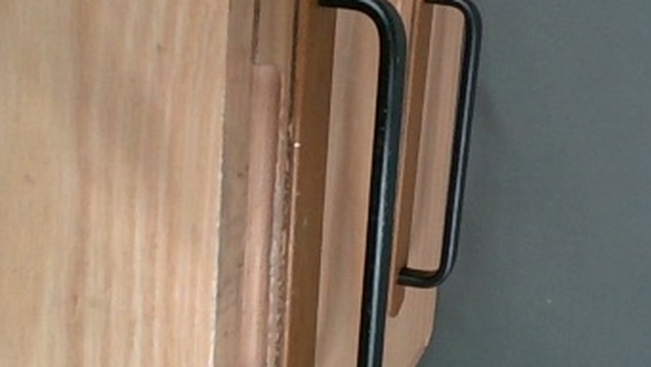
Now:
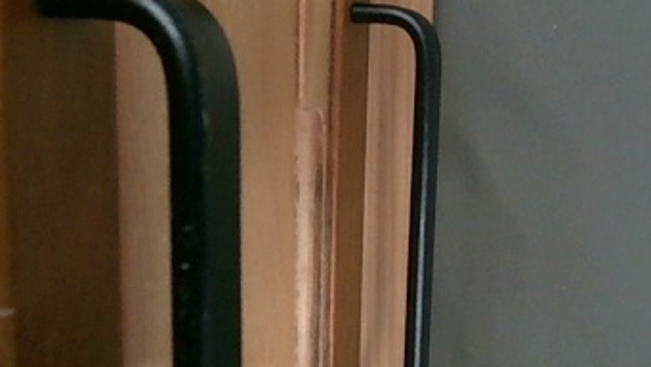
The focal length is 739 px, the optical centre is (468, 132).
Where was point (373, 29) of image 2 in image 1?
[435, 8]
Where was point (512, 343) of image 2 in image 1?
[509, 242]
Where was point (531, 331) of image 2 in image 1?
[524, 234]
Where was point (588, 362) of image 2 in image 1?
[565, 258]
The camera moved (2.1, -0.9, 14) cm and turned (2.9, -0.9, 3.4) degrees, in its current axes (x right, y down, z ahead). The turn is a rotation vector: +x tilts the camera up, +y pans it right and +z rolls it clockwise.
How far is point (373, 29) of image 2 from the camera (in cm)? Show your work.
In image 1: (435, 8)
Lens distortion: small
Corrected for the turn = (435, 8) rotated by (-2.9, 0.9, -3.4) degrees = (441, 48)
Shift in x = 441 - 373 = 68 px
Pixels from centre = 441 - 468 = -27 px
Depth = (focal length · move right - pixels from centre · move ahead) / shift = (739 · 2.1 - (-27) · 14) / 68 = (1551.9 - (-378)) / 68 = 1929.9 / 68 = 28.4 cm
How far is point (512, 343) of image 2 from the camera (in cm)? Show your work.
In image 1: (509, 242)
Lens distortion: small
Corrected for the turn = (509, 242) rotated by (-2.9, 0.9, -3.4) degrees = (529, 278)
Shift in y = 278 - 343 = -65 px
Pixels from centre = 278 - 132 = 146 px
Depth = (focal length · move down - pixels from centre · move ahead) / shift = (739 · (-0.9) - 146 · 14) / (-65) = (-665.1 - 2044) / (-65) = -2709.1 / (-65) = 41.7 cm
